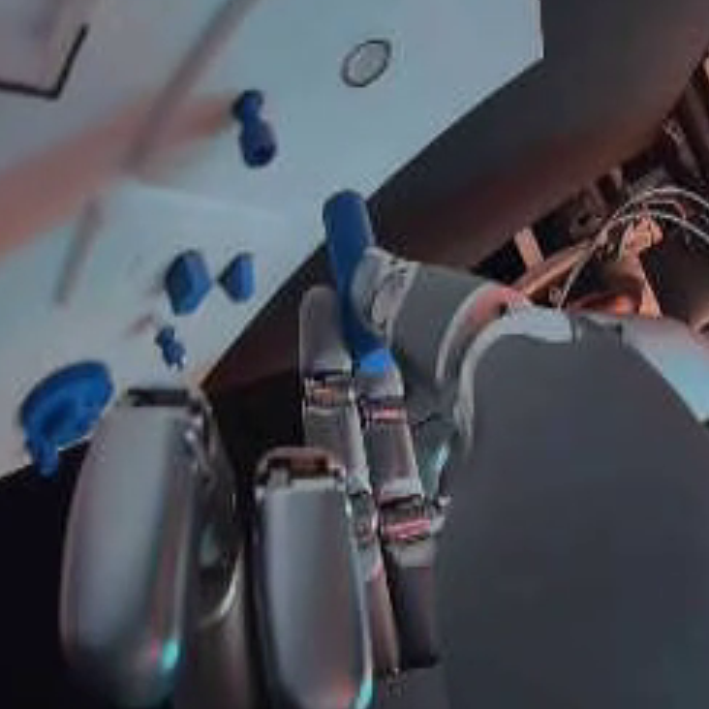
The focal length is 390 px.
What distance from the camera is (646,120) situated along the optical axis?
0.39m

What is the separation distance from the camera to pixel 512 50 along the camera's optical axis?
198mm

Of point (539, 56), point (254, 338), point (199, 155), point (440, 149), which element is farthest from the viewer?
point (254, 338)

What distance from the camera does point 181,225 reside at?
0.602ft

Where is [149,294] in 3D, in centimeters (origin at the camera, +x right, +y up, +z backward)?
(-11.5, 2.9, -21.2)

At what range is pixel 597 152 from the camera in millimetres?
435

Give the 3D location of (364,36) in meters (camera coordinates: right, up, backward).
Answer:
(-0.002, 0.104, -0.147)

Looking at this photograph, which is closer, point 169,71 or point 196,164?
point 169,71

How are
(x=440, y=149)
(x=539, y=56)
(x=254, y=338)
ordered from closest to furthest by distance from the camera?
(x=539, y=56), (x=440, y=149), (x=254, y=338)

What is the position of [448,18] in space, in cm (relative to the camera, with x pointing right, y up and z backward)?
(3.4, 12.6, -15.8)

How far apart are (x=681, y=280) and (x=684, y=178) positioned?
0.95 metres

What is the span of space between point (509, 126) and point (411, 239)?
0.464 feet

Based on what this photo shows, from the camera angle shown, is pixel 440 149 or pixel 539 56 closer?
pixel 539 56

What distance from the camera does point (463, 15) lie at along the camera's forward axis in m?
0.16

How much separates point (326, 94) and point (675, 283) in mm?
1547

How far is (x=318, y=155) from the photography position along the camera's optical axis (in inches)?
7.94

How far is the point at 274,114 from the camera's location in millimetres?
160

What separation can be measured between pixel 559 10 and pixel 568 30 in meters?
0.03

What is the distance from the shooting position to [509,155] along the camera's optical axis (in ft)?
1.09

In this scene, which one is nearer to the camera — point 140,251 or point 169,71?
point 169,71

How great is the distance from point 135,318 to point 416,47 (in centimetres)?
18.7

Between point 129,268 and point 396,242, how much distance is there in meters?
0.26

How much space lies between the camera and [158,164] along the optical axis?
0.15 meters
